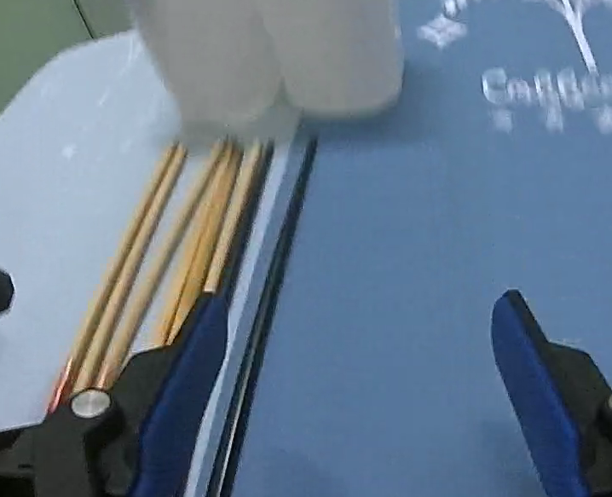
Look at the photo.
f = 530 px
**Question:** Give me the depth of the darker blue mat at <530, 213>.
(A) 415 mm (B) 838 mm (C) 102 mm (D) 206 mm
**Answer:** D

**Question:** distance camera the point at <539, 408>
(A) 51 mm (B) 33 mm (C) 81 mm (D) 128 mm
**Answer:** C

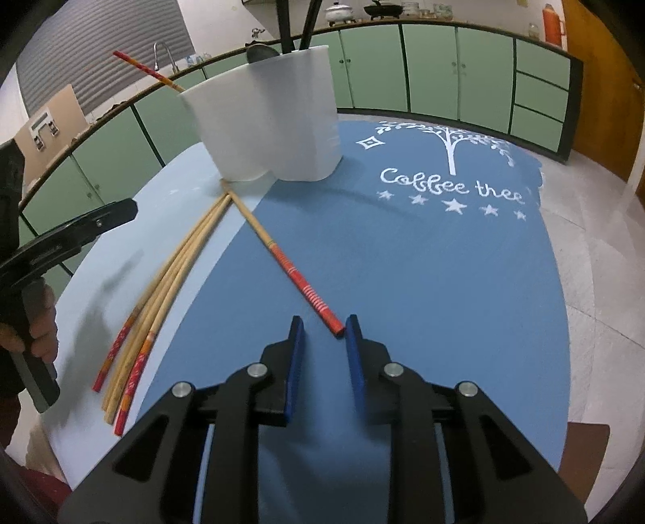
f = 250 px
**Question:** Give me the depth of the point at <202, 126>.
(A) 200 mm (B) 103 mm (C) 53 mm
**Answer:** A

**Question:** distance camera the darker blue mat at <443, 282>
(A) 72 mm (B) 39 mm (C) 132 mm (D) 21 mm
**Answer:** C

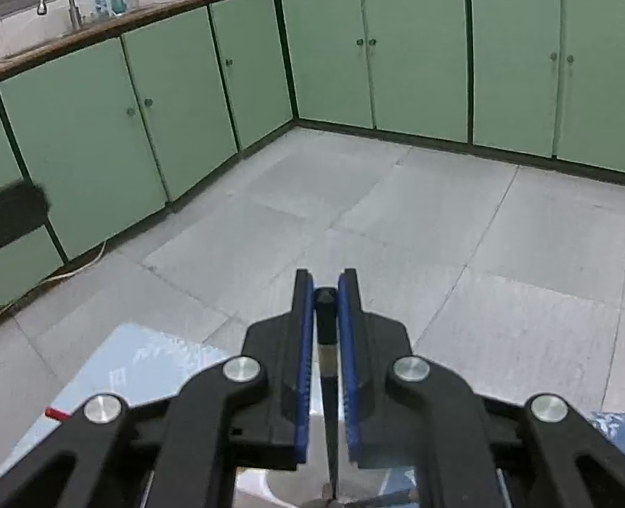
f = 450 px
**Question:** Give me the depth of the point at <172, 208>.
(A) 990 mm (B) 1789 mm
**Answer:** B

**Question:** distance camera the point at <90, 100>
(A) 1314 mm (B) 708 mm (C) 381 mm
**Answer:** A

